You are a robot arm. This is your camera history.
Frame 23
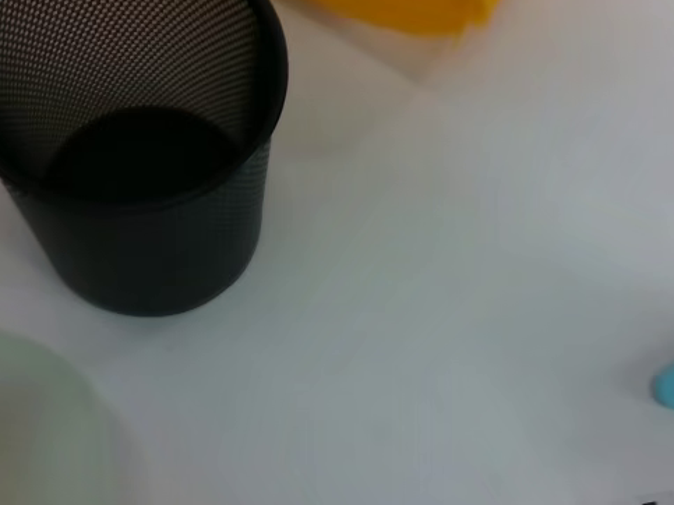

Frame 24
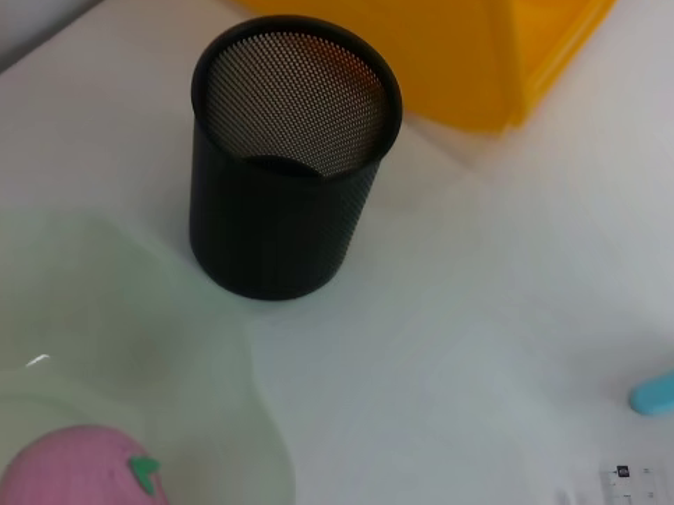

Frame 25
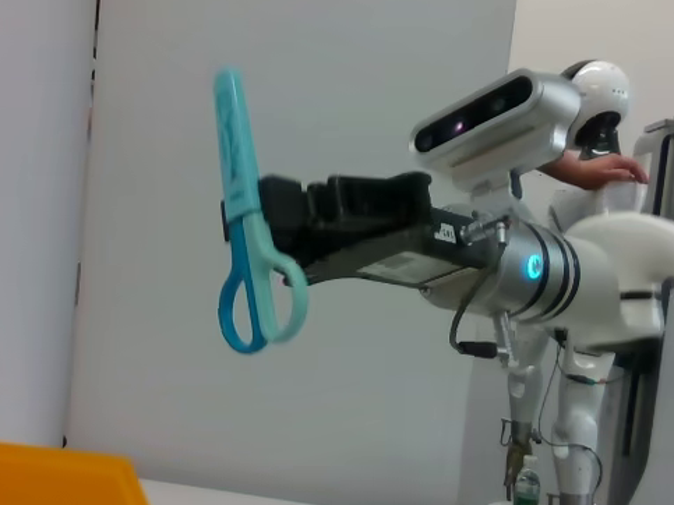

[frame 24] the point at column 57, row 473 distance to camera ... 29.1 cm
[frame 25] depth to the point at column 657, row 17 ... 231.2 cm
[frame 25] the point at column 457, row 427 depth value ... 79.5 cm
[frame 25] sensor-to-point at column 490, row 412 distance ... 247.5 cm
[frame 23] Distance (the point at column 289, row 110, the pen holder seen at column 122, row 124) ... 6.3 cm
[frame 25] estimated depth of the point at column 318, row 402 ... 80.9 cm
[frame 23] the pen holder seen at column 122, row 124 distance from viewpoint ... 30.5 cm
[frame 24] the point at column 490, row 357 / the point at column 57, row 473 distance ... 20.7 cm
